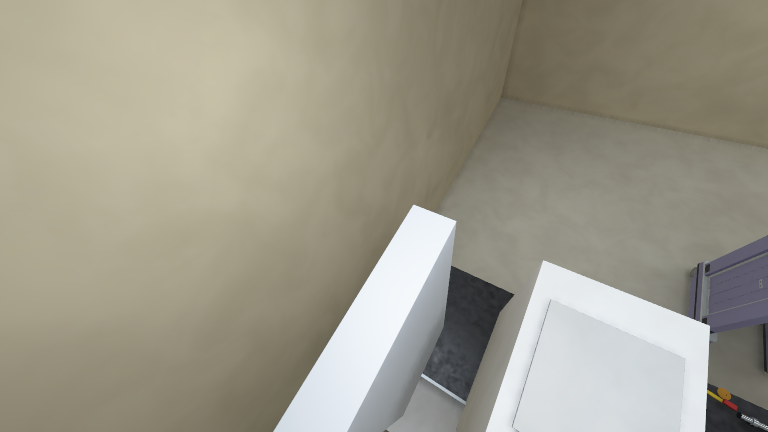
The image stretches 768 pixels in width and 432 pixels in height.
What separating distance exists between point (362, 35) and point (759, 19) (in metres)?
3.78

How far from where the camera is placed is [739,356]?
217.4 centimetres

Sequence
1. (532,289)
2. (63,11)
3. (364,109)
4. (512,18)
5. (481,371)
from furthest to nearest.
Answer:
(512,18), (481,371), (364,109), (532,289), (63,11)

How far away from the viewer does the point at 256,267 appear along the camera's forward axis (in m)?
1.08

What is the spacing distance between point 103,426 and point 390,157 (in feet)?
5.28

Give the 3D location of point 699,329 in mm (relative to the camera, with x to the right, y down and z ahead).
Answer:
(1013, 365, 881)

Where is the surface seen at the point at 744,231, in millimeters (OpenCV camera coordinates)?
(3493, 150, 2657)

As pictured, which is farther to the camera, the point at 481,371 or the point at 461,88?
the point at 461,88

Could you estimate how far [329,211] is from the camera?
137.8 cm

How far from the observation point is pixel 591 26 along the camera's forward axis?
303.8 cm

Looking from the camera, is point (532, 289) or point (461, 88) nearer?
point (532, 289)

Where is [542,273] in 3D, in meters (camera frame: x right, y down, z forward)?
(0.606, 0.220, 1.049)

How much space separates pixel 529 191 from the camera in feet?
10.72

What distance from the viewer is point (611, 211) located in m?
2.98

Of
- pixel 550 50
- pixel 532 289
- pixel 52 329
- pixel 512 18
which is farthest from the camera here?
pixel 550 50

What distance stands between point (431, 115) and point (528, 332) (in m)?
1.62

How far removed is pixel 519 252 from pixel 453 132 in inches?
56.46

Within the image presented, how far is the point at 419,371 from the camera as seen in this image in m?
1.43

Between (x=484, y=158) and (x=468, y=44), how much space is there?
1.70 m

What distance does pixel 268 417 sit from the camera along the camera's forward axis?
63.62 inches

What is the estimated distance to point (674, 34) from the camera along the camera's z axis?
9.057ft

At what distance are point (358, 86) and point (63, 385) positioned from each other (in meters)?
1.31

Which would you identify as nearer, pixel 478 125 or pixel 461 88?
pixel 461 88
